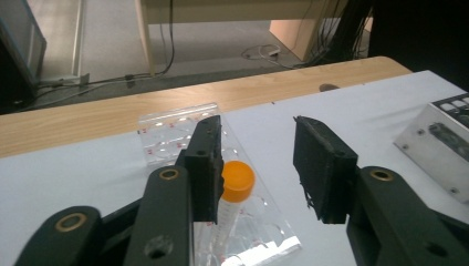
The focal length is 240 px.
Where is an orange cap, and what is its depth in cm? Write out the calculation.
Position in the image: (238, 173)
Opposite edges: (237, 202), (239, 161)
Span in pixels = sqrt((239 - 237)**2 + (202 - 161)**2) = 41 px
Real span ~ 2.2 cm
Distance from the camera = focal length * real span / span in pixels = 240 * 2.2 / 41 = 12.9 cm
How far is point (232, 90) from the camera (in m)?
0.42
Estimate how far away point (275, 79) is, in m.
0.46
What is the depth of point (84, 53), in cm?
164.8
